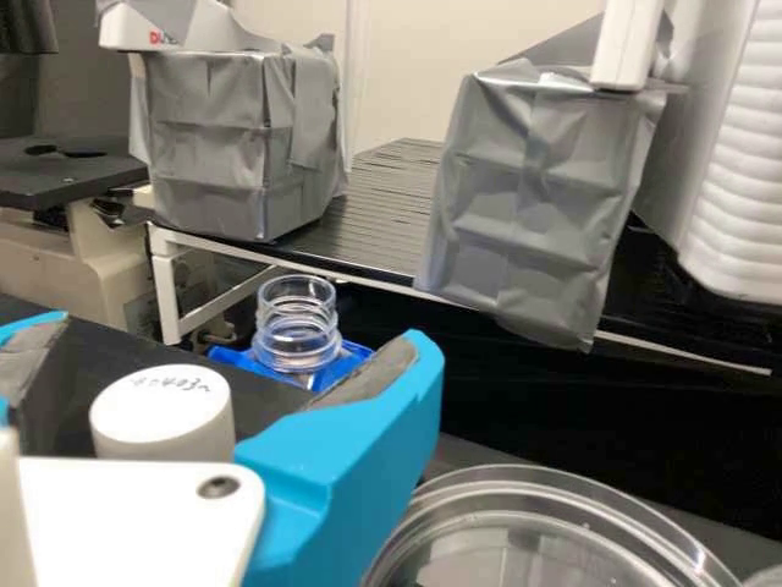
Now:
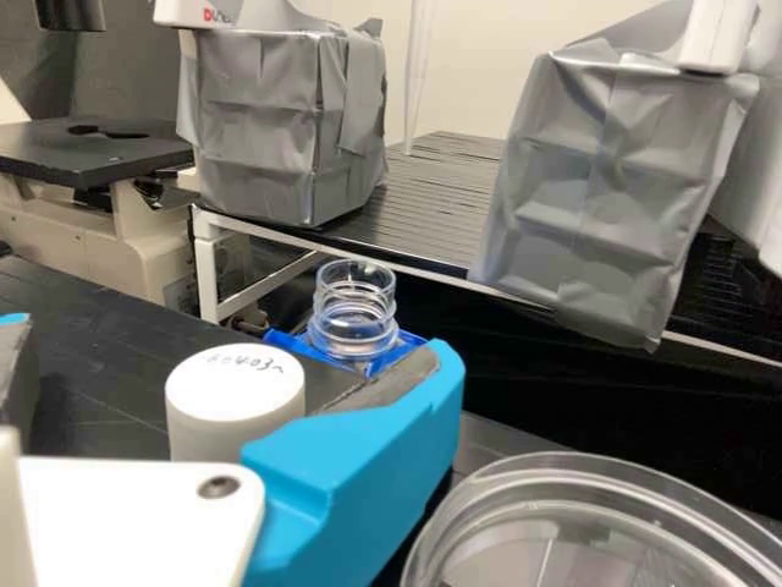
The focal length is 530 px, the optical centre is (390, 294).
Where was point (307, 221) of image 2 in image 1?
[260, 236]
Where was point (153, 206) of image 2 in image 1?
[112, 223]
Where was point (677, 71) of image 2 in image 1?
[591, 89]
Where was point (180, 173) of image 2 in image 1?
[135, 191]
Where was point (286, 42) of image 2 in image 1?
[231, 63]
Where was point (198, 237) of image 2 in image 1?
[155, 254]
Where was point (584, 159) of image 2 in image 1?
[512, 173]
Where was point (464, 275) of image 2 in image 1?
[411, 284]
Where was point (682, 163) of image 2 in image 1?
[600, 175]
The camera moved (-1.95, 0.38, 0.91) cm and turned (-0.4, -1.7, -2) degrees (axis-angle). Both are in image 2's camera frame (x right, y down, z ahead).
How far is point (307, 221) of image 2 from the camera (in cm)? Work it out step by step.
Same point in image 1: (260, 236)
Lens distortion: small
Without the rotation = (260, 236) rotated by (0.4, 1.7, 2) degrees = (279, 228)
Shift in x = 279 - 307 = -28 px
Pixels from centre = 279 - 390 = -111 px
Depth = (focal length * move right - pixels from centre * move ahead) / shift = (530 * (-1.95) - (-111) * 0.91) / (-28) = (-1033.5 - (-101.01)) / (-28) = -932.49 / (-28) = 33.3 cm
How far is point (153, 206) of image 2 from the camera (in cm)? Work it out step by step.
Same point in image 1: (112, 223)
Lens distortion: small
Without the rotation = (112, 223) rotated by (0.4, 1.7, 2) degrees = (134, 211)
Shift in x = 134 - 153 = -19 px
Pixels from centre = 134 - 390 = -256 px
Depth = (focal length * move right - pixels from centre * move ahead) / shift = (530 * (-1.95) - (-256) * 0.91) / (-19) = (-1033.5 - (-232.96)) / (-19) = -800.54 / (-19) = 42.1 cm
